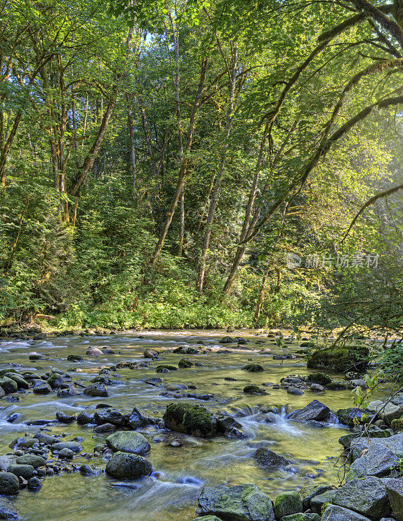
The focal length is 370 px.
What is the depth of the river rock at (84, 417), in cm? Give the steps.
Edge pixels: (76, 417), (94, 417)
True size ≈ 23.6 cm
Size in pixels = 94 - 76 = 18 px
Depth = focal length * true size / size in pixels = 370 * 23.6 / 18 = 485.1 cm
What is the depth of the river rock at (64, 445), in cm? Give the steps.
Edge pixels: (51, 445), (82, 448)
True size ≈ 34.6 cm
Size in pixels = sqrt((82 - 51)^2 + (448 - 445)^2) = 31 px
Depth = focal length * true size / size in pixels = 370 * 34.6 / 31 = 413.0 cm
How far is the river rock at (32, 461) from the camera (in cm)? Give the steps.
Edge pixels: (17, 458), (45, 464)
True size ≈ 29.1 cm
Size in pixels = sqrt((45 - 17)^2 + (464 - 458)^2) = 29 px
Depth = focal length * true size / size in pixels = 370 * 29.1 / 29 = 371.3 cm
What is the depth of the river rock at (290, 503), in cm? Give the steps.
Edge pixels: (273, 505), (302, 505)
True size ≈ 22.9 cm
Size in pixels = 302 - 273 = 29 px
Depth = focal length * true size / size in pixels = 370 * 22.9 / 29 = 292.2 cm
